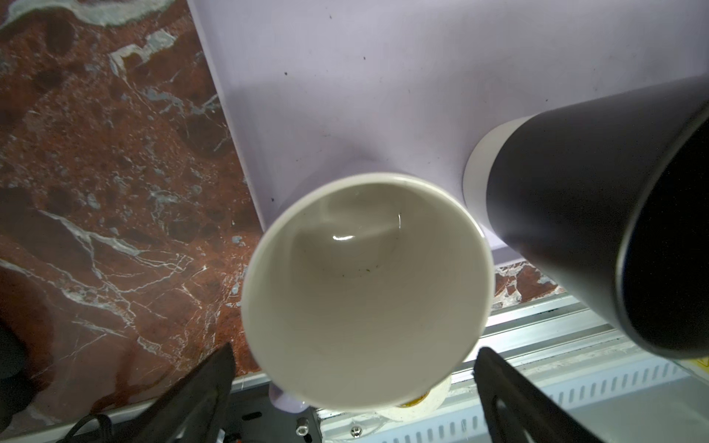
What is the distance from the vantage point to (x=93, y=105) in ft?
0.44

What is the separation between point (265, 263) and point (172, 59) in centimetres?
12.4

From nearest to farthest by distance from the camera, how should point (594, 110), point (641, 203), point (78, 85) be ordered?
point (641, 203) < point (594, 110) < point (78, 85)

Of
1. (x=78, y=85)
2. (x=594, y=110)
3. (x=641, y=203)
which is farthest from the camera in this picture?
(x=78, y=85)

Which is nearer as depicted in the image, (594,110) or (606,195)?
(606,195)

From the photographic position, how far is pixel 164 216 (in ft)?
0.51

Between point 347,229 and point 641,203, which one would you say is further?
point 347,229

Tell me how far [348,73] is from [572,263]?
0.13 metres

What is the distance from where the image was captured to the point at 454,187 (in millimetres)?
167

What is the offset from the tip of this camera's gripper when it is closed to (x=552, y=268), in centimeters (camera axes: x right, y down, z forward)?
(8.2, -3.2, 0.6)

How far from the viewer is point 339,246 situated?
0.17 meters

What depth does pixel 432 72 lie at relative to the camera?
14.5cm

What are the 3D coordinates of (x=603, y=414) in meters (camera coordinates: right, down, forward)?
(0.249, 0.180, 0.246)

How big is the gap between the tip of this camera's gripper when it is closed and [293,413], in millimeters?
143

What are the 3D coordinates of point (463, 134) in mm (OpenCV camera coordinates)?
(70, -51, 157)

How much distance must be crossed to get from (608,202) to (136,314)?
0.25 meters

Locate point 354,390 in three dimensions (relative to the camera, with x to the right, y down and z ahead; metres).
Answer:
(0.001, 0.064, 0.100)

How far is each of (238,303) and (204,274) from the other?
30 mm

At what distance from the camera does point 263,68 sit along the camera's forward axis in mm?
135

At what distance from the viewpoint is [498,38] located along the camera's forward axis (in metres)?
0.14

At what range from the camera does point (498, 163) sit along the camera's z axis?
0.13m

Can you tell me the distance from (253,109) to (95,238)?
0.412ft

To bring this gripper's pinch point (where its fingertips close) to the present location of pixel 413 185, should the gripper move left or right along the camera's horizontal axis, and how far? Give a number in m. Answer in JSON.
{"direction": "right", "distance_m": 0.018}

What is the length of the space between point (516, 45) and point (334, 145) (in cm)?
12.0

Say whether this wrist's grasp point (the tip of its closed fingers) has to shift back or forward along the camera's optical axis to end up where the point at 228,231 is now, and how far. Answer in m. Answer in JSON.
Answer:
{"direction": "forward", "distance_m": 0.066}

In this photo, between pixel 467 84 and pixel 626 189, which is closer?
pixel 626 189

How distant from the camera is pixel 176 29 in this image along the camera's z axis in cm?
12.8
